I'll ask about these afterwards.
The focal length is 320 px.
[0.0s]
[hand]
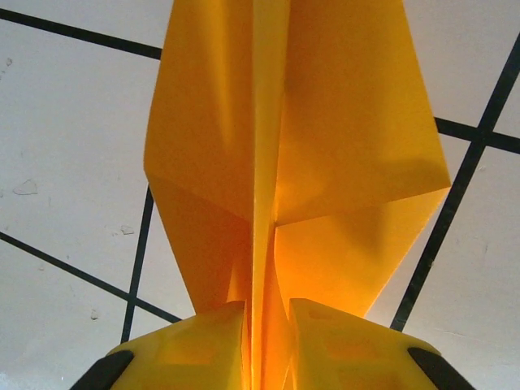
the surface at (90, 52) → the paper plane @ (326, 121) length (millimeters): 96
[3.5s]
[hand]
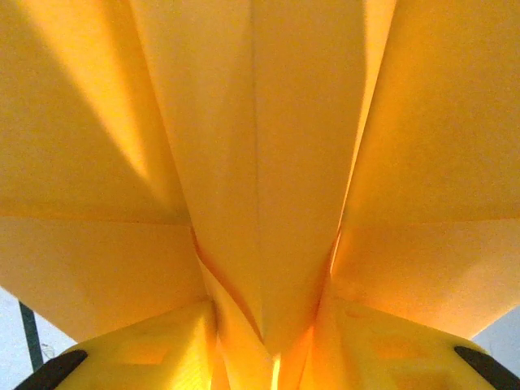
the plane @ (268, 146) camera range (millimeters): 66
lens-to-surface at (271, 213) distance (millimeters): 71
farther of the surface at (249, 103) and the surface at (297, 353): surface at (297, 353)
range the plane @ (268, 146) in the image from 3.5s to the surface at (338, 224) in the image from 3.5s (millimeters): 27
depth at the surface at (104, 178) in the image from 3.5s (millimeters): 75
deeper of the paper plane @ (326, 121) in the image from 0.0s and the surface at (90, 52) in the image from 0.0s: surface at (90, 52) in the image from 0.0s
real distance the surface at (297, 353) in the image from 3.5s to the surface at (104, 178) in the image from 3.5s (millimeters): 68
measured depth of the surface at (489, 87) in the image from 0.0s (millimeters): 86
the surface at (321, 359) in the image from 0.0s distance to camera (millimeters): 60
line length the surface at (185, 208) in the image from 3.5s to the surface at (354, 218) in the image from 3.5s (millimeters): 41
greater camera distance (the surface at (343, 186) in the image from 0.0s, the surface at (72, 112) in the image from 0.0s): surface at (72, 112) in the image from 0.0s
